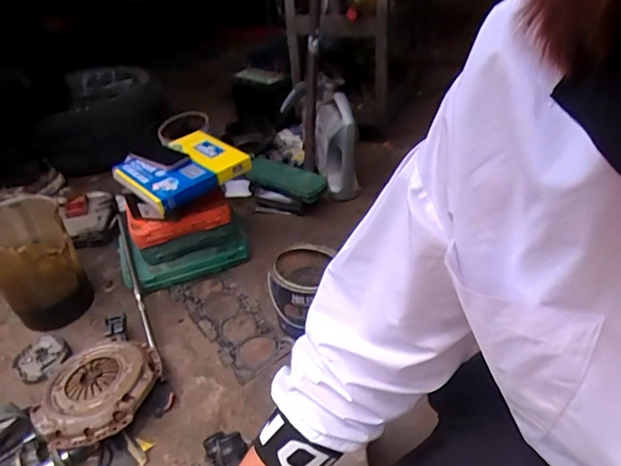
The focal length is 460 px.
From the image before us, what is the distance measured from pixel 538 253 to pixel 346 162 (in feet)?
3.622

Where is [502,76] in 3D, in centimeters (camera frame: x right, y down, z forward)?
(9.7, -7.9, 23.0)

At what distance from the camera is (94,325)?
1003 millimetres

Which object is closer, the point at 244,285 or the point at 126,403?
the point at 126,403

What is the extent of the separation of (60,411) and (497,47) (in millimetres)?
837

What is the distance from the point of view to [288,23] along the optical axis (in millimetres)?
1737

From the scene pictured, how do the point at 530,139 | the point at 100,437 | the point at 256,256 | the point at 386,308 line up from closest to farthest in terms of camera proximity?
the point at 530,139, the point at 386,308, the point at 100,437, the point at 256,256

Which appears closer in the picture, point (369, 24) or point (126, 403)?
point (126, 403)

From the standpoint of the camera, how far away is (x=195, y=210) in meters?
1.043

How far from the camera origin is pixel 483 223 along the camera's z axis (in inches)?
10.30

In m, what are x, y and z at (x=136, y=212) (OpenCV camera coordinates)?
(-0.419, -0.050, 1.094)

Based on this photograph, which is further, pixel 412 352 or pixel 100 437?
pixel 100 437

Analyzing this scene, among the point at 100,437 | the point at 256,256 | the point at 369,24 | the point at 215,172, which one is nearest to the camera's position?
the point at 100,437

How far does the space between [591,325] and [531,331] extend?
2.9cm

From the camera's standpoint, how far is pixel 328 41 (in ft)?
4.766

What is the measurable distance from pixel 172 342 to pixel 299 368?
24.73 inches

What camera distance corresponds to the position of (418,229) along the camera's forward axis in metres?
0.310

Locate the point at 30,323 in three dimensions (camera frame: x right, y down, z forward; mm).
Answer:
(-610, 197, 991)

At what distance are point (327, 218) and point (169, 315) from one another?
19.75 inches

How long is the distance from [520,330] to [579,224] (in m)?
0.071

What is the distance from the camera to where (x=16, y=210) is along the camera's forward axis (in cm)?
96.7

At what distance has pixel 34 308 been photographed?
944 mm

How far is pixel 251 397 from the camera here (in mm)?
860
